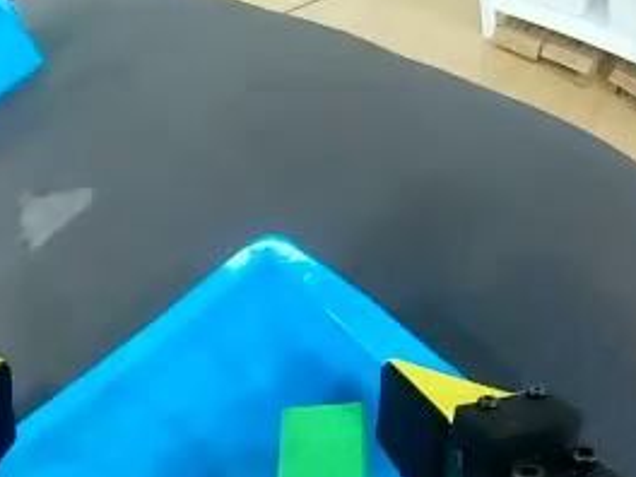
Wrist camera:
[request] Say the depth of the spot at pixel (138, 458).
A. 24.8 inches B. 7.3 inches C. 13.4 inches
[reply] B.
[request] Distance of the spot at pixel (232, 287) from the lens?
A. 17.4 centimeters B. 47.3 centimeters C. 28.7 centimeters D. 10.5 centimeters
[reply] A.
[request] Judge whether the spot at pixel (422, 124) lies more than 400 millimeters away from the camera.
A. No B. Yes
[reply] A.
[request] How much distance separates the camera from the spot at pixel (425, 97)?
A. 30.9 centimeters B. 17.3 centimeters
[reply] A.
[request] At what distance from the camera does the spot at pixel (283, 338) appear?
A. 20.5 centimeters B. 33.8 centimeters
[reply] A.
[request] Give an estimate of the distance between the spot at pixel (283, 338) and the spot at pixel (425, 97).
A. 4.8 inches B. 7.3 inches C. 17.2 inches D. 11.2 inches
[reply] B.
